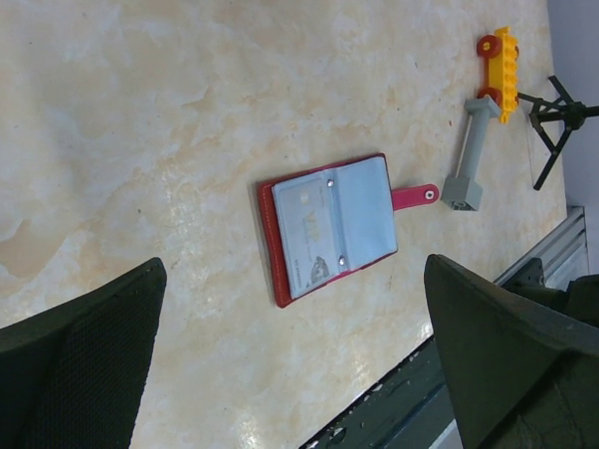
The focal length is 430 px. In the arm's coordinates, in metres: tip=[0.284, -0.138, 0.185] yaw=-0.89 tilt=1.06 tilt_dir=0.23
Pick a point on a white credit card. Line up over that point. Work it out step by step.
White credit card: pixel (303, 200)
Going straight down, the gripper lands at: (138, 245)
Error right in the picture ≈ 0.134 m
Error up in the picture ≈ 0.035 m
Picture right, in the arm's axes = (cos(yaw), sin(yaw)) = (cos(-0.89), sin(-0.89)) = (0.629, -0.777)
Picture up, in the arm's axes = (-sin(yaw), cos(yaw)) = (0.777, 0.629)
Move = error right × picture right + error up × picture up = 0.134 × (0.629, -0.777) + 0.035 × (0.777, 0.629) = (0.111, -0.082) m
Goal = tip + move = (0.284, -0.138) + (0.111, -0.082) = (0.395, -0.220) m
Length of the move = √(0.111² + (-0.082)²) = 0.138 m
Lined up already (within 0.02 m)? 0.138 ≥ 0.02, so no
